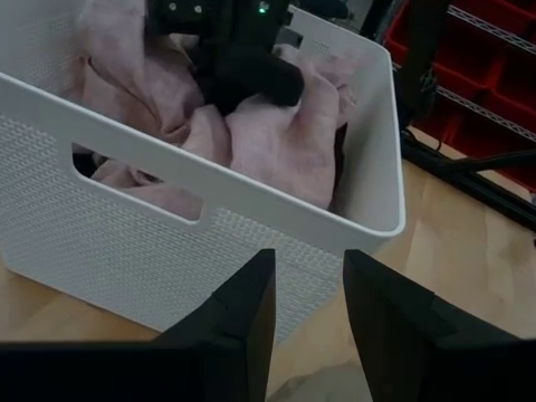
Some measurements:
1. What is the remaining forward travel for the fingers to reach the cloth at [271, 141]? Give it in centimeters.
approx. 16.7 cm
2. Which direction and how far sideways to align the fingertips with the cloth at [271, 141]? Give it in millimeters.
16 mm left
